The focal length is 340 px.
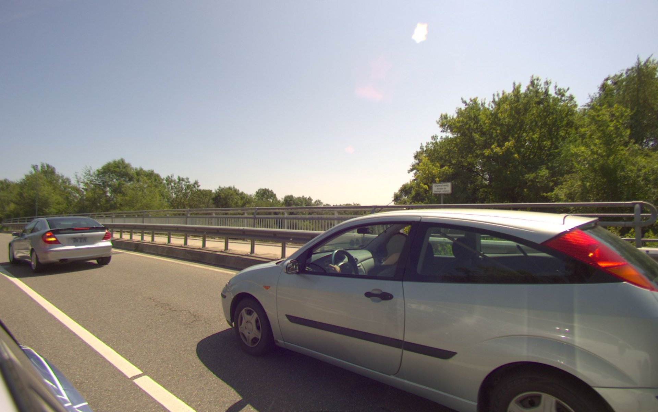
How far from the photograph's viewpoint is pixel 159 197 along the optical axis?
160 ft

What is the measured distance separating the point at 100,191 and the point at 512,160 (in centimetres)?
4950

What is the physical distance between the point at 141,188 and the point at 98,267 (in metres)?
43.6

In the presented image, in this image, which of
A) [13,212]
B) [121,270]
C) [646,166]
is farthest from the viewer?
[13,212]

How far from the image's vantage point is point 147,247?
501 inches

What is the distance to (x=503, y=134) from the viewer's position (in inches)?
793

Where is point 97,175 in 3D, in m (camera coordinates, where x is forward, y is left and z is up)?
(45.83, 30.33, 3.84)

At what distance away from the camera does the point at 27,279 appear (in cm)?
772

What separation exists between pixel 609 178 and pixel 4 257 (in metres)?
22.7

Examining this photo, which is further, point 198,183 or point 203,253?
point 198,183

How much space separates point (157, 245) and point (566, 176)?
1916 centimetres

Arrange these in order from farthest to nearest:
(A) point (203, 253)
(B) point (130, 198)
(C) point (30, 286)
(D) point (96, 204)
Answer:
(D) point (96, 204) > (B) point (130, 198) > (A) point (203, 253) > (C) point (30, 286)

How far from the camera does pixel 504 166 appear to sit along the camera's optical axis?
1897 cm

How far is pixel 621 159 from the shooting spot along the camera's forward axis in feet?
45.2

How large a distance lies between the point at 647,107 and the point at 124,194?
171 feet

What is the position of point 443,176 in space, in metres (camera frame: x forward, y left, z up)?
(20.91, -7.32, 1.69)

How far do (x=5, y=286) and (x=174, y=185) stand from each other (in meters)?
51.9

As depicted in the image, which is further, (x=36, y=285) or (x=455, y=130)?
(x=455, y=130)

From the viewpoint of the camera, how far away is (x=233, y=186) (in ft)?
232

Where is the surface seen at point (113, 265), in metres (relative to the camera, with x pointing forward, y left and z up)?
(9.01, 5.55, -1.55)

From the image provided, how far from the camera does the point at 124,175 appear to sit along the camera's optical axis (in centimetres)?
4687

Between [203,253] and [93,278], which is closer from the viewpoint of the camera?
[93,278]

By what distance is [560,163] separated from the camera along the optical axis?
18270 millimetres
